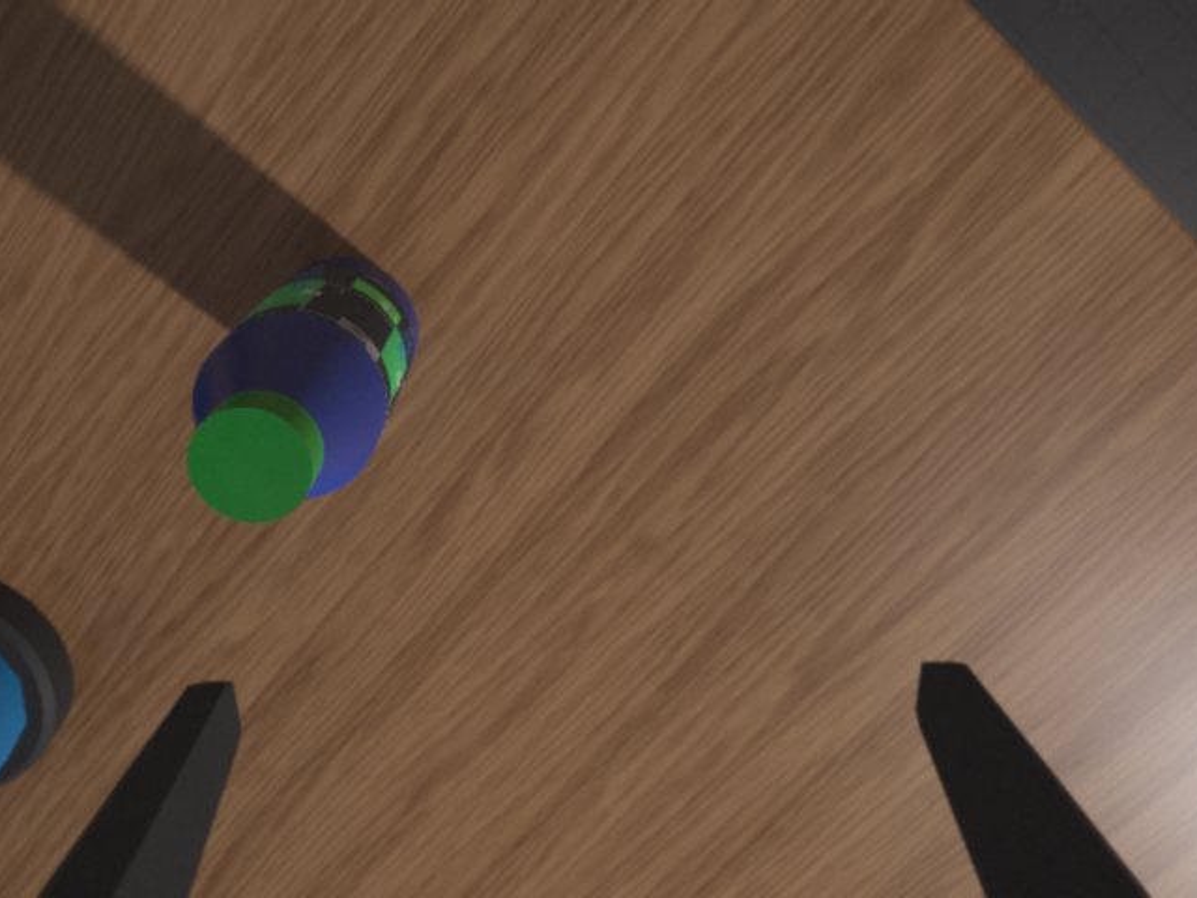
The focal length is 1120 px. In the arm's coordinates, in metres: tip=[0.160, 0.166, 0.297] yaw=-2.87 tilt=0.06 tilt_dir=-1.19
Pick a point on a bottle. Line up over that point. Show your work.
Bottle: pixel (300, 390)
Going straight down, the gripper lands at: (571, 221)
Error right in the picture: about -0.069 m
Error up in the picture: about -0.022 m
Picture right, in the arm's axes = (cos(yaw), sin(yaw)) = (cos(-2.87), sin(-2.87)) = (-0.963, -0.268)
Picture up, in the arm's axes = (-sin(yaw), cos(yaw)) = (0.268, -0.963)
Move = error right * picture right + error up * picture up = -0.069 * (-0.963, -0.268) + (-0.022) * (0.268, -0.963) = (0.061, 0.040) m
Target = tip + move = (0.160, 0.166) + (0.061, 0.040) = (0.221, 0.206) m
Length of the move = sqrt(0.061^2 + 0.040^2) = 0.073 m
Lined up before moving (within 0.02 m)? 0.073 >= 0.02, so no
